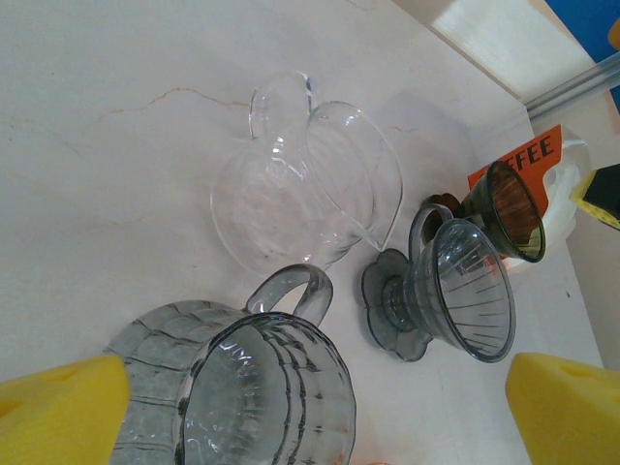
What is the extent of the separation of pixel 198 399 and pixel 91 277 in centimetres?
8.8

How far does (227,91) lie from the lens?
29.6cm

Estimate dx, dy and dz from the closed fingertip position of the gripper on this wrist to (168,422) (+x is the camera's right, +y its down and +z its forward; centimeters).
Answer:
(-4.8, 2.8, 3.0)

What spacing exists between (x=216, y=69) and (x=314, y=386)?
0.24 metres

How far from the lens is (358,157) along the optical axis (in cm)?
37.5

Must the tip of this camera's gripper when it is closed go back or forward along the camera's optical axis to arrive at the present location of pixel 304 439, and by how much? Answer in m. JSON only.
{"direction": "forward", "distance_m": 0.087}

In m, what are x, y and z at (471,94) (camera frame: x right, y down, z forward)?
(0.260, -0.222, 0.611)

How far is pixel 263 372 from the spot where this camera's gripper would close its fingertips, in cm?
13.8

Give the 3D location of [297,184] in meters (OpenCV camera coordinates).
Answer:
(-0.010, -0.038, 0.310)

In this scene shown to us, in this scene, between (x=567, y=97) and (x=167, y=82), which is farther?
(x=567, y=97)

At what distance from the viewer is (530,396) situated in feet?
0.28

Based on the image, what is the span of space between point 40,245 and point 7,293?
0.03m

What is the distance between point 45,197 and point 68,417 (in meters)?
0.16

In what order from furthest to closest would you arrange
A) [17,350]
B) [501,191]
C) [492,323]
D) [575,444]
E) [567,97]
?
[567,97]
[501,191]
[492,323]
[17,350]
[575,444]

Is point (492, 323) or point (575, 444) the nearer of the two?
point (575, 444)

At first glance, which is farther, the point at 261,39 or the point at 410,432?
the point at 261,39

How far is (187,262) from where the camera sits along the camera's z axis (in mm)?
234

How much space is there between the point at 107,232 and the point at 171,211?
0.132ft

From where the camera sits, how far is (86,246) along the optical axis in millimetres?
202

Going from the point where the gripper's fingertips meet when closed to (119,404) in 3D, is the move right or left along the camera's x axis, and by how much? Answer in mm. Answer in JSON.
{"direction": "left", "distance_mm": 48}

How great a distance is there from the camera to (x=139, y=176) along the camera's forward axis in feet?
0.76

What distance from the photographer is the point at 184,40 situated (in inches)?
11.24

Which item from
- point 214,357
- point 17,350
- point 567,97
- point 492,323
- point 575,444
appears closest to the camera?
point 575,444

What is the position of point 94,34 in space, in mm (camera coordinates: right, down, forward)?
(-139, -127, 242)

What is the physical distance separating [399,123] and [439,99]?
131 mm

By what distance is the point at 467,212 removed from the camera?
0.37 metres

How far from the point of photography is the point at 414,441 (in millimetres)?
305
